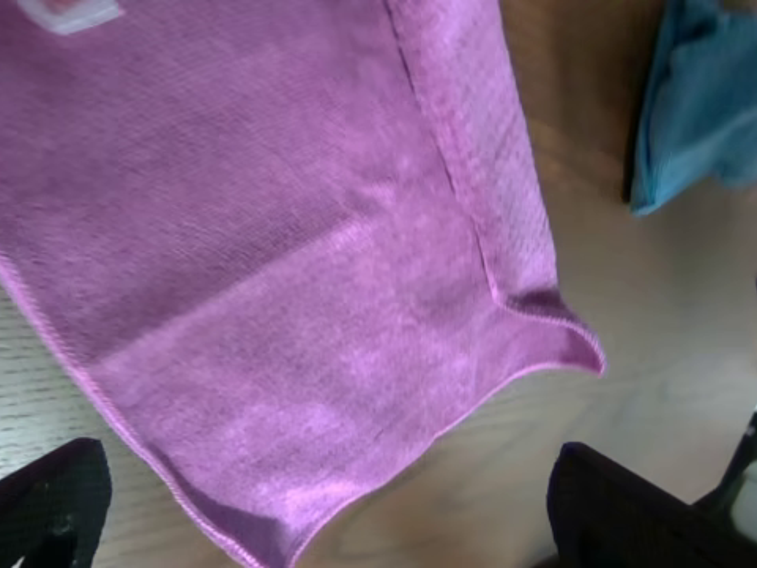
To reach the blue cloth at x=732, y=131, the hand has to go right.
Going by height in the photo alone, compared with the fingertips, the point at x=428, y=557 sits lower.
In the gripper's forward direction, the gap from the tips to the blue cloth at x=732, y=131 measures 23cm.
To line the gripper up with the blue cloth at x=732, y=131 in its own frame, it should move 24cm to the right and 2cm up.
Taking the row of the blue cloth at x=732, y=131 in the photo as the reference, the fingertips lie below it.
